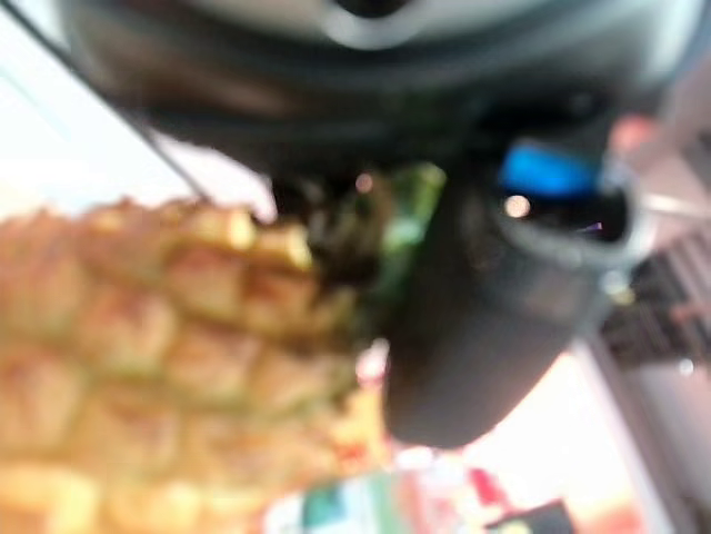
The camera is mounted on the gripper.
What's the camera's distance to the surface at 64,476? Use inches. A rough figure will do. 2 in.
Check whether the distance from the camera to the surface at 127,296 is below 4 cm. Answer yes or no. No.
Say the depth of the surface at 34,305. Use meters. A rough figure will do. 0.06 m.
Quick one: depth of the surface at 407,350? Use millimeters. 62 mm.
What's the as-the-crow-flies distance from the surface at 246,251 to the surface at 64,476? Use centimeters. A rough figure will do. 5 cm.
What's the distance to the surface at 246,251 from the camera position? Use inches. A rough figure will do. 3 in.
